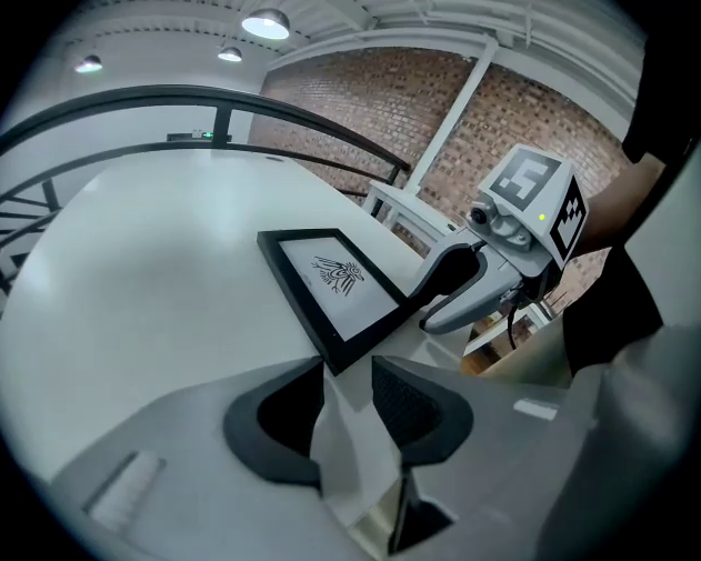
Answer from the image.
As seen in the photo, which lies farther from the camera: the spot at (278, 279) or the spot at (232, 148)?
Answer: spot at (232, 148)
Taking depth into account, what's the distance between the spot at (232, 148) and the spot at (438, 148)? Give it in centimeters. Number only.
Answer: 150.8
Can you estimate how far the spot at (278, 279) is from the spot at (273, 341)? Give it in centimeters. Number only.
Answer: 6.2
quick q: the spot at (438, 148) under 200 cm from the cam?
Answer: Yes.
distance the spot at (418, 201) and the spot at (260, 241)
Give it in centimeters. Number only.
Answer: 121.6
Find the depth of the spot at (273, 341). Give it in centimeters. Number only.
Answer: 11.5
